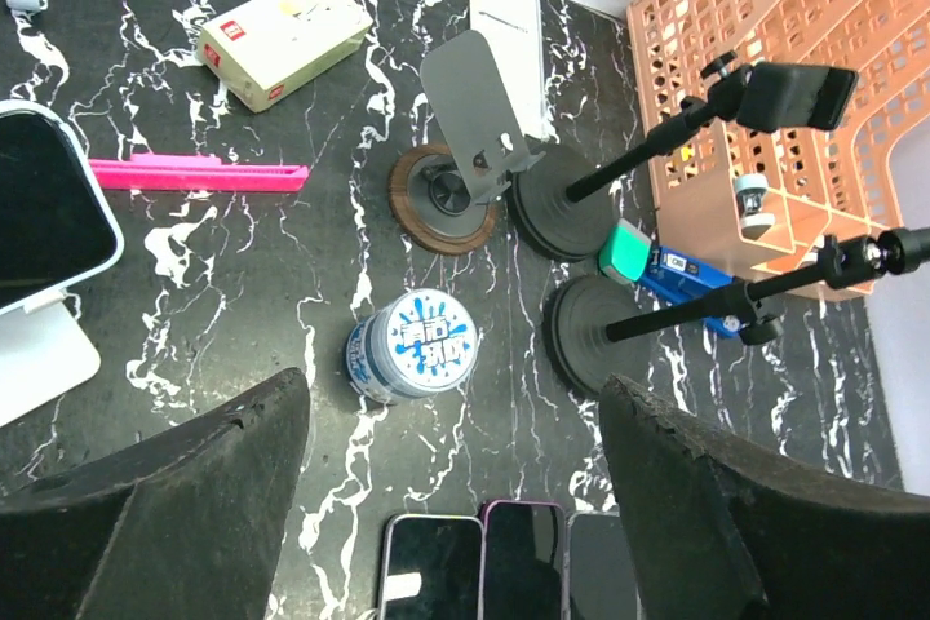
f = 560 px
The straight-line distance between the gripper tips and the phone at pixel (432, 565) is 26.7 cm.
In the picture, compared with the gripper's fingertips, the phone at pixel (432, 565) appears lower.
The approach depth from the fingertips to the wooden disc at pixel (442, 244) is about 23.8 cm.
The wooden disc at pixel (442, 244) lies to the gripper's left.
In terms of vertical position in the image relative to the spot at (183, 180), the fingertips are further down.
